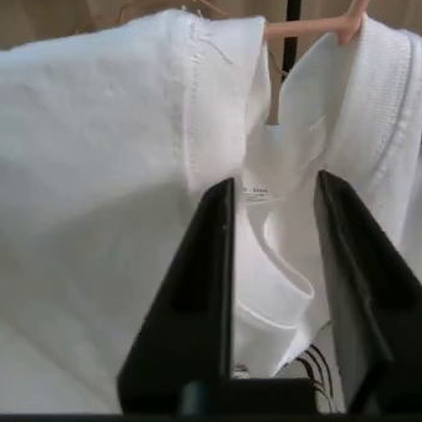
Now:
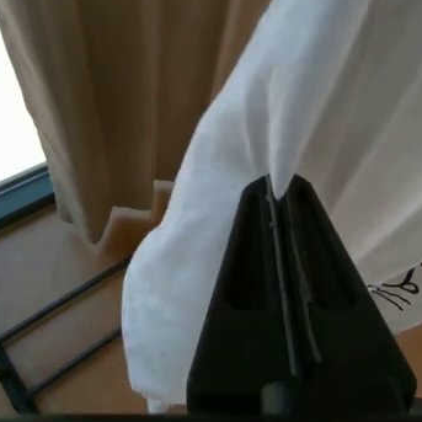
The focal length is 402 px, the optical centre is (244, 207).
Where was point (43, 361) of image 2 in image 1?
out of view
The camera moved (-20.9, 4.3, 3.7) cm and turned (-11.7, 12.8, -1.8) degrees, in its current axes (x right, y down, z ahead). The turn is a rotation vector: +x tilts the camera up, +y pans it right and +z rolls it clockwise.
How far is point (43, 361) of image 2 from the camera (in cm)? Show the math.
Match in image 1: out of view, so can't triangulate
Depth by eye ≈ 105.9 cm
